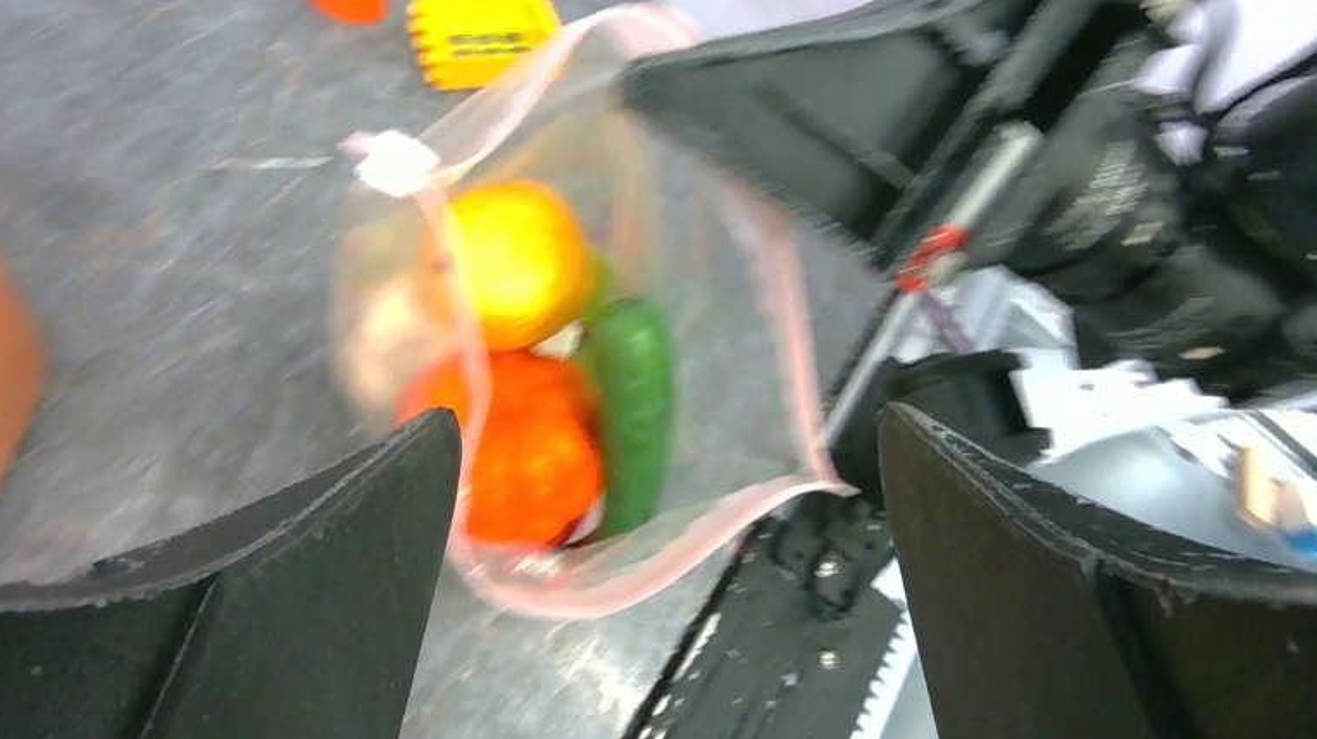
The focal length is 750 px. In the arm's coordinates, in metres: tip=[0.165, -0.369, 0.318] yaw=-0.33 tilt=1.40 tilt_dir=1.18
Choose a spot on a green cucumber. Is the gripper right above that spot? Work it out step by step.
Green cucumber: at (626, 355)
Spot straight below the gripper: (535, 562)
Gap right in the image: about 0.016 m
Gap up in the image: about 0.061 m
Image right, in the arm's axes = (cos(yaw), sin(yaw)) = (cos(-0.33), sin(-0.33)) = (0.946, -0.324)
Image up, in the arm's axes = (-sin(yaw), cos(yaw)) = (0.324, 0.946)
Move = gap right * image right + gap up * image up = 0.016 * (0.946, -0.324) + 0.061 * (0.324, 0.946) = (0.035, 0.053) m
Target = tip + move = (0.165, -0.369) + (0.035, 0.053) = (0.200, -0.316) m
Length of the move = sqrt(0.035^2 + 0.053^2) = 0.064 m
Lined up (within 0.02 m)? 0.064 >= 0.02, so no
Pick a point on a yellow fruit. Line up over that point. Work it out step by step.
Yellow fruit: at (526, 269)
Spot straight below the gripper: (535, 562)
Gap right in the image: about -0.021 m
Gap up in the image: about 0.085 m
Image right, in the arm's axes = (cos(yaw), sin(yaw)) = (cos(-0.33), sin(-0.33)) = (0.946, -0.324)
Image up, in the arm's axes = (-sin(yaw), cos(yaw)) = (0.324, 0.946)
Move = gap right * image right + gap up * image up = -0.021 * (0.946, -0.324) + 0.085 * (0.324, 0.946) = (0.008, 0.087) m
Target = tip + move = (0.165, -0.369) + (0.008, 0.087) = (0.173, -0.282) m
Length of the move = sqrt(0.008^2 + 0.087^2) = 0.087 m
Lined up before the move (within 0.02 m)? 0.087 >= 0.02, so no
